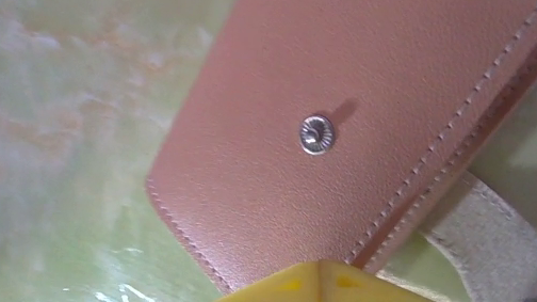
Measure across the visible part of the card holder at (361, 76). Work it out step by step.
True size ≈ 7.2 cm
Edge pixels: (216, 44), (462, 171)
Apparent size = √((462 - 216)² + (171 - 44)²) = 277 px
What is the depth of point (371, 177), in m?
0.091
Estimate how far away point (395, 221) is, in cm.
9.0
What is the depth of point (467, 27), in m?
0.083
